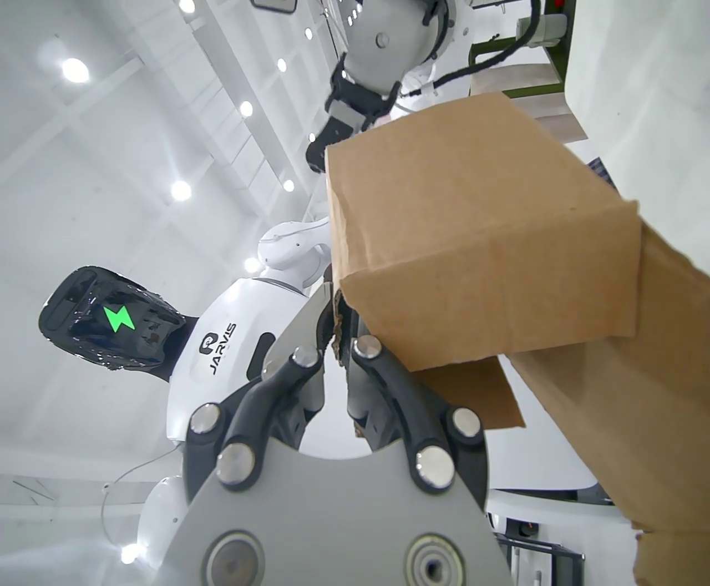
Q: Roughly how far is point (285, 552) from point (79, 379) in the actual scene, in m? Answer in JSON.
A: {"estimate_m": 4.35}
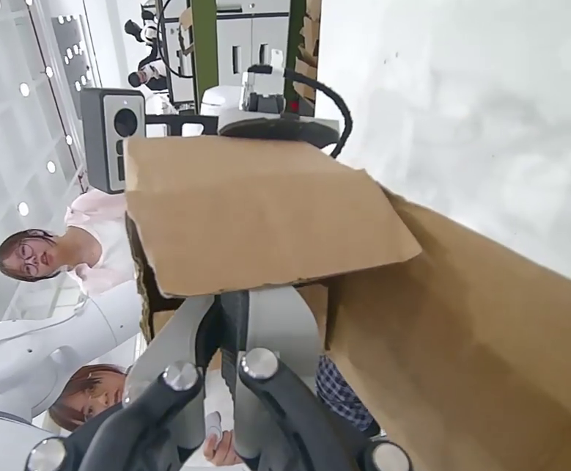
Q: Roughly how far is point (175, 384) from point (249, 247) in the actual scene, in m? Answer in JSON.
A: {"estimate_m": 0.04}
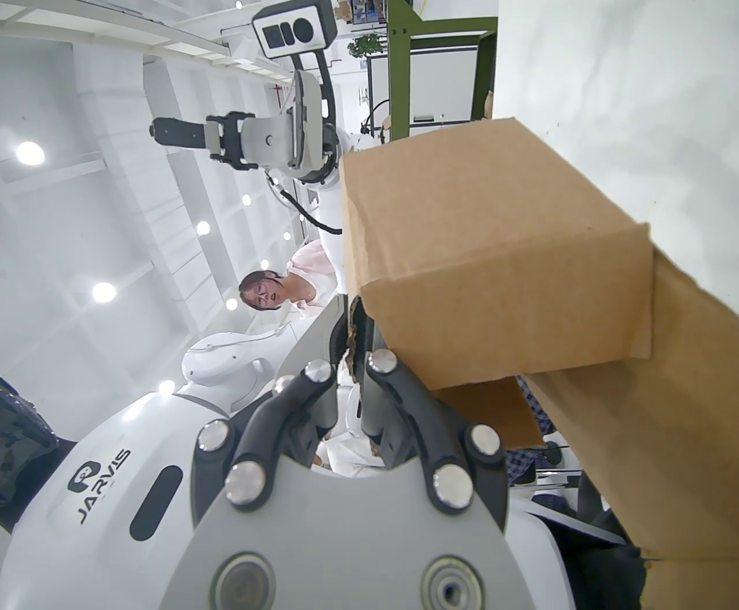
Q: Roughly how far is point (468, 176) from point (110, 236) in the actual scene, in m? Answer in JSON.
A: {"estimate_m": 4.86}
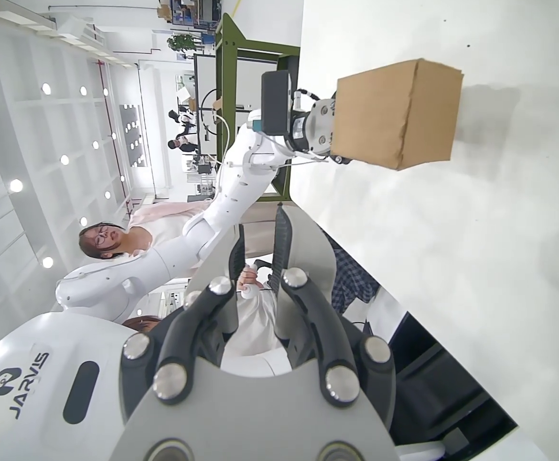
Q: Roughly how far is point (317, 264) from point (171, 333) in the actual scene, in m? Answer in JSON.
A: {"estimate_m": 0.06}
